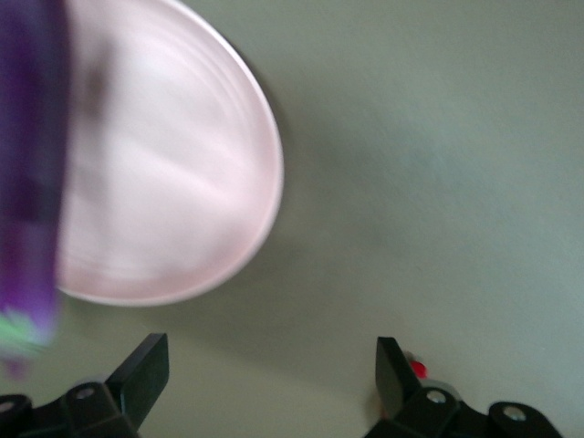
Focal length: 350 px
As seen from the wrist camera, should the pink plate at pixel x=173, y=193 be pushed left or right so that it lines up with the gripper? Answer in JSON. Answer: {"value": "right"}
Seen in this image, does the gripper lie right or left of the eggplant at pixel x=35, y=50? Answer in JSON. Answer: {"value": "right"}
The eggplant at pixel x=35, y=50 remains still. In the picture, must the pink plate at pixel x=173, y=193 travel down or up to get to it? Answer in JSON. Answer: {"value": "up"}
Is the gripper's fingertip position short of the eggplant at pixel x=35, y=50 after moving 13 millimetres forward? Answer in JSON. Answer: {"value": true}
